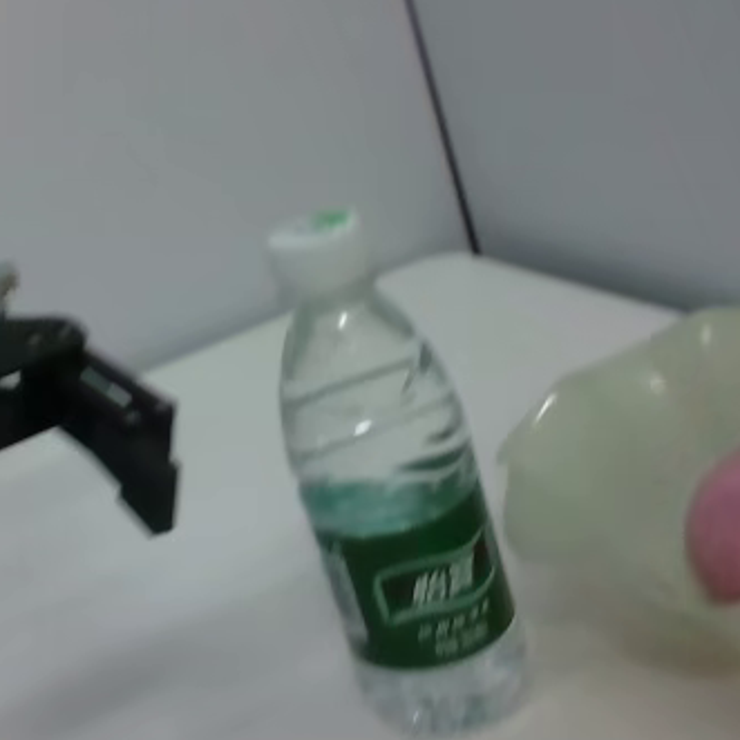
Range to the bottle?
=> 42.6 cm
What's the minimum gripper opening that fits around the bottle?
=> 5.7 cm
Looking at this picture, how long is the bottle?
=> 18.2 cm
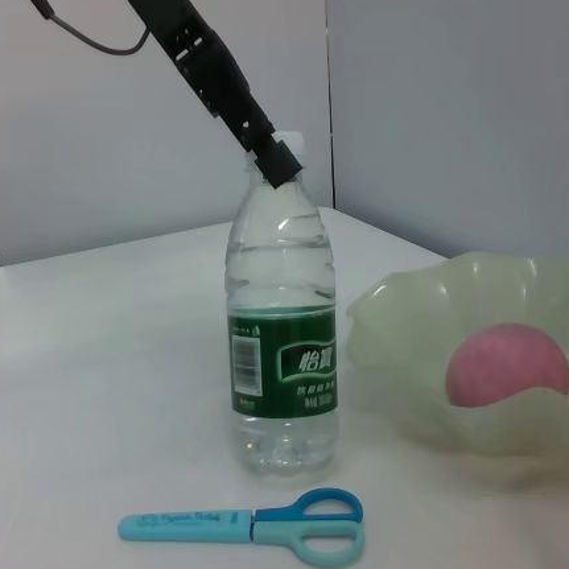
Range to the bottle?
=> 42.0 cm
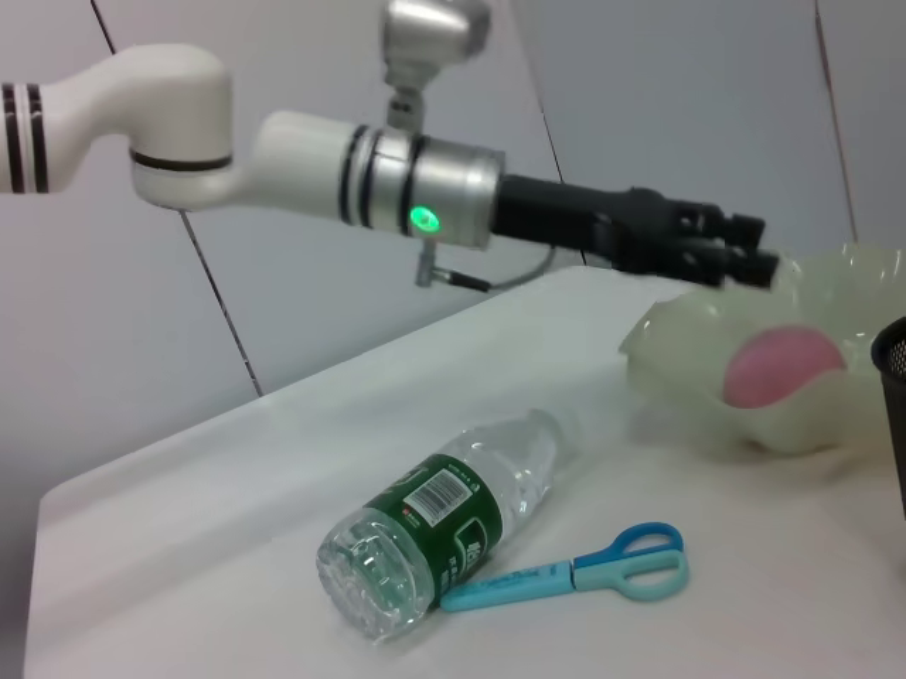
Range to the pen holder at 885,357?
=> 33.1 cm
